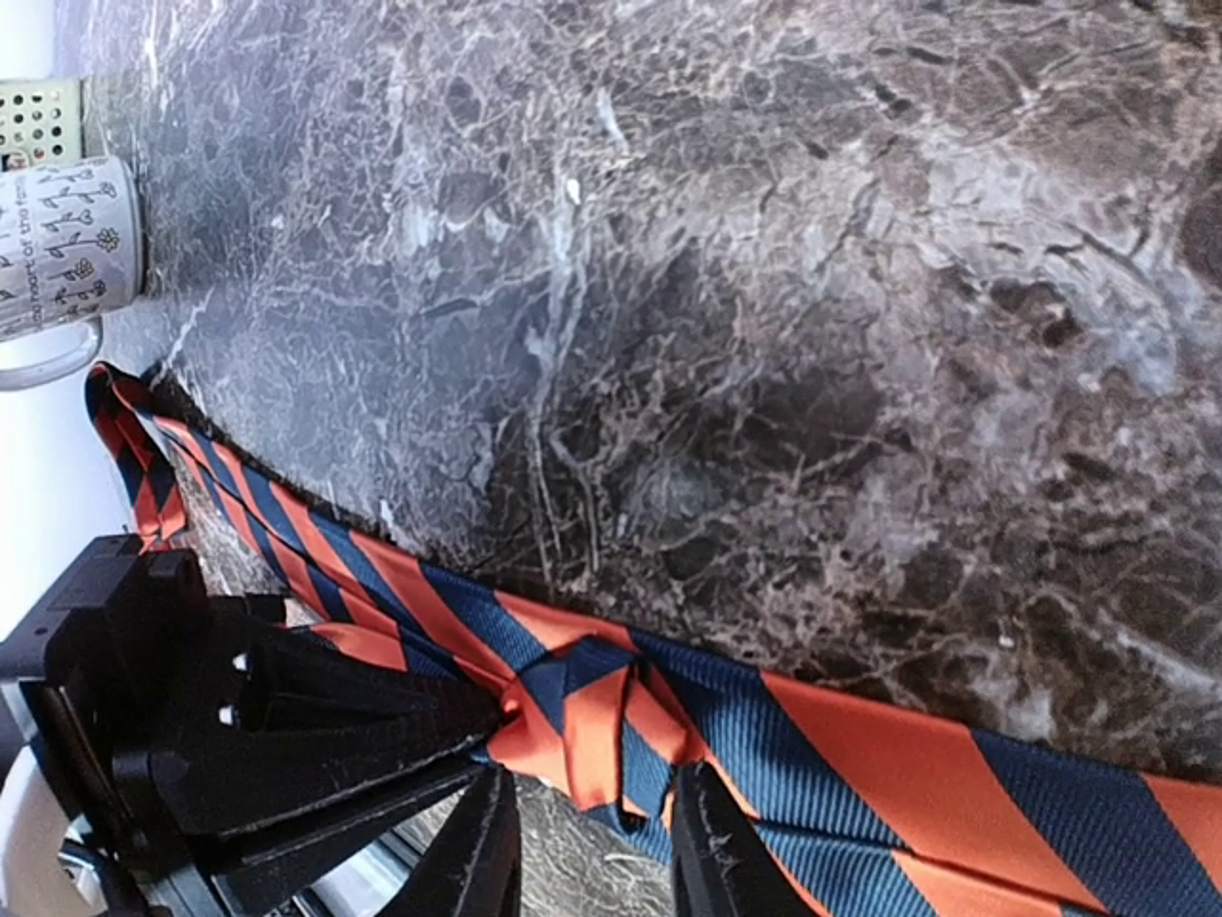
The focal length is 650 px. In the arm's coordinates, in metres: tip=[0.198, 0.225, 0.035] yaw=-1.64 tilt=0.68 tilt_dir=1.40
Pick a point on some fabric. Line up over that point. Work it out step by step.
Fabric: pixel (888, 810)
Going straight down, the gripper lands at: (668, 722)
Offset right in the picture ≈ 0.041 m
Offset up in the picture ≈ -0.003 m
Picture right, in the arm's axes = (cos(yaw), sin(yaw)) = (cos(-1.64), sin(-1.64)) = (-0.069, -0.998)
Picture up, in the arm's axes = (-sin(yaw), cos(yaw)) = (0.998, -0.069)
Move = offset right × picture right + offset up × picture up = 0.041 × (-0.069, -0.998) + (-0.003) × (0.998, -0.069) = (-0.006, -0.041) m
Target = tip + move = (0.198, 0.225) + (-0.006, -0.041) = (0.192, 0.184) m
Length of the move = √((-0.006)² + (-0.041)²) = 0.041 m
Lined up before moving (within 0.02 m)? 0.041 ≥ 0.02, so no
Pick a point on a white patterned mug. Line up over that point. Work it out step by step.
White patterned mug: pixel (69, 218)
Going straight down, the gripper lands at: (668, 722)
Offset right in the picture ≈ -0.307 m
Offset up in the picture ≈ 0.107 m
Picture right, in the arm's axes = (cos(yaw), sin(yaw)) = (cos(-1.64), sin(-1.64)) = (-0.069, -0.998)
Picture up, in the arm's axes = (-sin(yaw), cos(yaw)) = (0.998, -0.069)
Move = offset right × picture right + offset up × picture up = -0.307 × (-0.069, -0.998) + 0.107 × (0.998, -0.069) = (0.128, 0.299) m
Target = tip + move = (0.198, 0.225) + (0.128, 0.299) = (0.326, 0.524) m
Length of the move = √(0.128² + 0.299²) = 0.325 m
Lined up before moving (within 0.02 m)? 0.325 ≥ 0.02, so no
